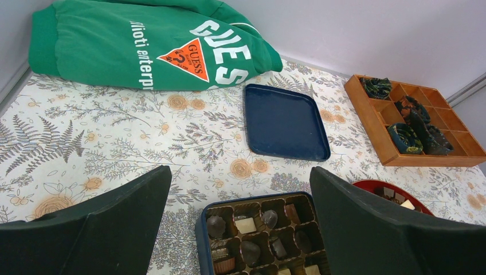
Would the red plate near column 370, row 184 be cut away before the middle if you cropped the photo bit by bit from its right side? Yes
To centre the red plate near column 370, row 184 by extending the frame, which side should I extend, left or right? Right
